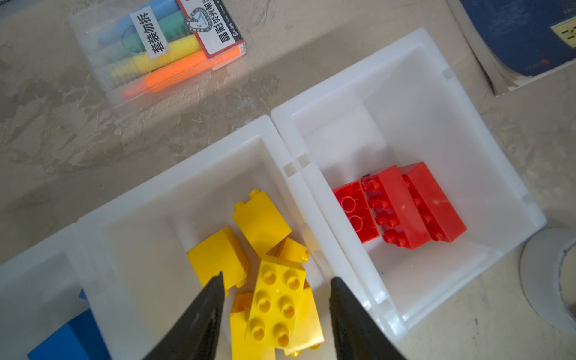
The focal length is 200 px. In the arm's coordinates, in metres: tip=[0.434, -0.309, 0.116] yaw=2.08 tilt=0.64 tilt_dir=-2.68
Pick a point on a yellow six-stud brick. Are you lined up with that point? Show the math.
Yellow six-stud brick: at (277, 306)
Spot straight below the gripper: (273, 266)
Gap right in the picture ≈ 0.002 m
Gap up in the picture ≈ -0.024 m
Picture right, in the arm's axes = (cos(yaw), sin(yaw)) = (cos(2.08), sin(2.08)) = (-0.487, 0.873)
Picture up, in the arm's axes = (-sin(yaw), cos(yaw)) = (-0.873, -0.487)
Move = gap right · picture right + gap up · picture up = 0.002 · (-0.487, 0.873) + (-0.024) · (-0.873, -0.487) = (0.020, 0.013) m
New position = tip + move = (0.434, -0.309) + (0.020, 0.013) = (0.454, -0.296) m
Distance to move = √(0.020² + 0.013²) = 0.024 m
Lined up (within 0.02 m)? 0.024 ≥ 0.02, so no
